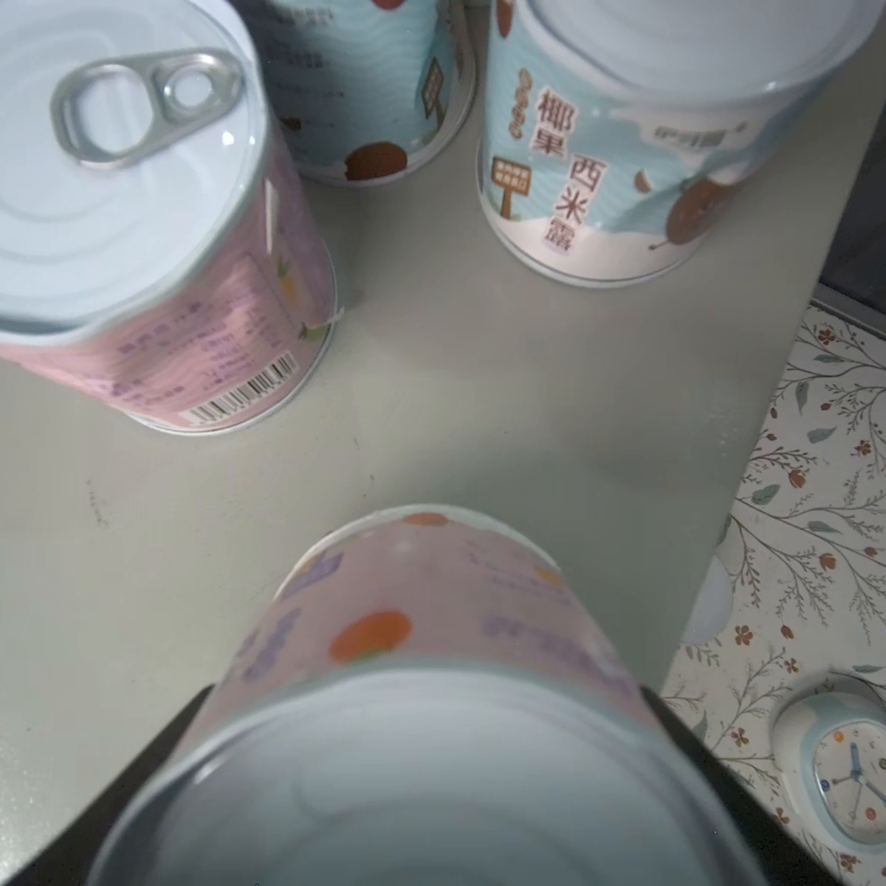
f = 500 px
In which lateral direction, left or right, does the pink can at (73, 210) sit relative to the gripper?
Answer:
left
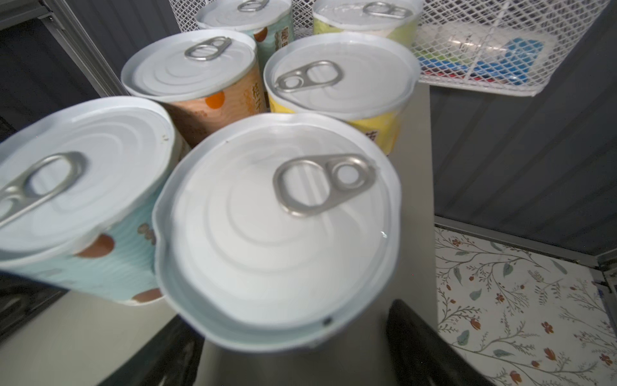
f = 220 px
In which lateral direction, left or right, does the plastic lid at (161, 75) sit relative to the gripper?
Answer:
left
